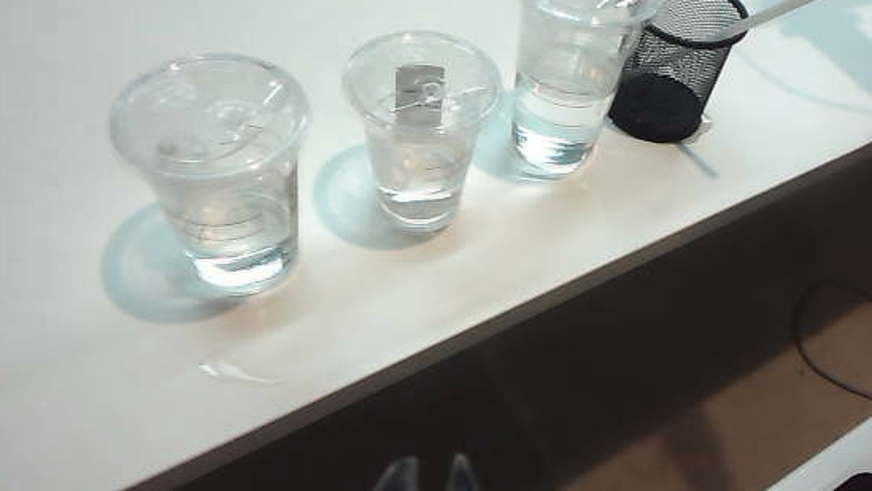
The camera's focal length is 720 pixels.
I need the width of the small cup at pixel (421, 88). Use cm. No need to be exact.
8cm
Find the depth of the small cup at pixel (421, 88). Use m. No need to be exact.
0.45m
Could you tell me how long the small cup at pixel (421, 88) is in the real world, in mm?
117mm
